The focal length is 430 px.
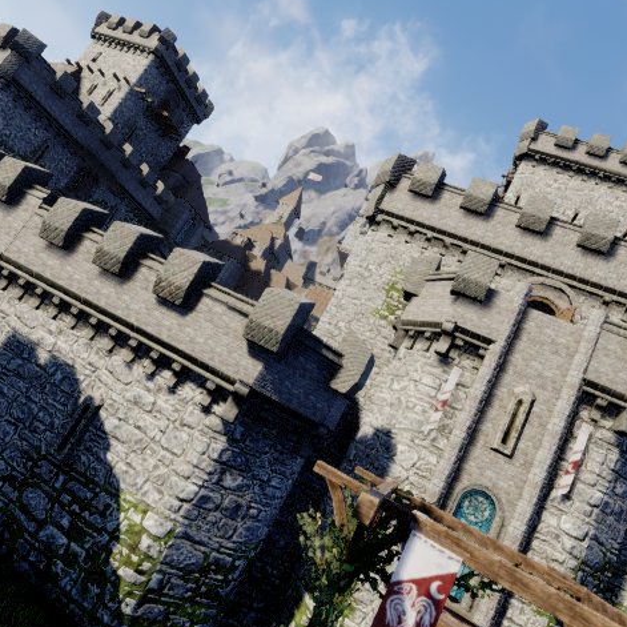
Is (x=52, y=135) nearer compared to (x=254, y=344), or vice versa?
(x=254, y=344)

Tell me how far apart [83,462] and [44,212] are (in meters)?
10.5

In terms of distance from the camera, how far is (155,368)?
15.1 m

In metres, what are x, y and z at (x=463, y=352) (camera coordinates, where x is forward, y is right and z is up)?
(17.09, 6.18, -1.60)

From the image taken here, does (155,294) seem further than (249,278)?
No

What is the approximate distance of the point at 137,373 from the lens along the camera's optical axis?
15.3 m

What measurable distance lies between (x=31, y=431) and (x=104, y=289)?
18.3 feet

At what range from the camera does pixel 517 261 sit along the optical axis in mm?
21184

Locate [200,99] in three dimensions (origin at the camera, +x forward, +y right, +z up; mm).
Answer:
(56804, -14477, 27636)

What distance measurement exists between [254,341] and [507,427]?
9982mm

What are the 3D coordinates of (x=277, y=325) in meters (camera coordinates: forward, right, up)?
(13.58, -1.11, -0.40)

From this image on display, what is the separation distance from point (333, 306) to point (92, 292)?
37.1ft

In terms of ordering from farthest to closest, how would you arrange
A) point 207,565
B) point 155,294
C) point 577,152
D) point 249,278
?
point 249,278 > point 577,152 > point 155,294 > point 207,565

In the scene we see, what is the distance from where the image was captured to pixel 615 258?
65.8ft

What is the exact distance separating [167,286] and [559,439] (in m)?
15.0

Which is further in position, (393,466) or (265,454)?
(393,466)

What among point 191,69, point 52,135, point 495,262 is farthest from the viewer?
point 191,69

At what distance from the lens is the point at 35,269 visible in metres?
17.3

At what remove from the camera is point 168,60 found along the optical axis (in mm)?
51102

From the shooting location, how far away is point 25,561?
45.2 feet

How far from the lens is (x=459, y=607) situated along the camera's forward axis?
1398cm

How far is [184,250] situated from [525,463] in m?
14.6

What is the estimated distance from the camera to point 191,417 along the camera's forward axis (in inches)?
563
